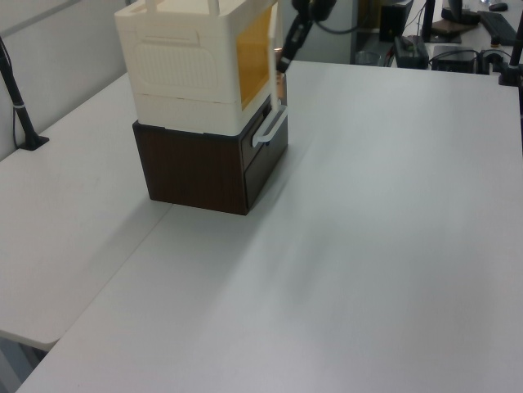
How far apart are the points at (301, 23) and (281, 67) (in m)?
0.105
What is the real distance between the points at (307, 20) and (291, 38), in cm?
4.3
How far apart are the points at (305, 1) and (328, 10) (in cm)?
4.5
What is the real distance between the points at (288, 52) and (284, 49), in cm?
1.5
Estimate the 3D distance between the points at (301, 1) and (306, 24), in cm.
4.0
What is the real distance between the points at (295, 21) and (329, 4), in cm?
7.3
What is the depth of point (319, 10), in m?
0.882
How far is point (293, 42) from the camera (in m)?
0.901
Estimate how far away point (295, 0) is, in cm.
89.2
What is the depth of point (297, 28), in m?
0.907
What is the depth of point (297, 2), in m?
0.889
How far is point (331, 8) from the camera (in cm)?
89.4
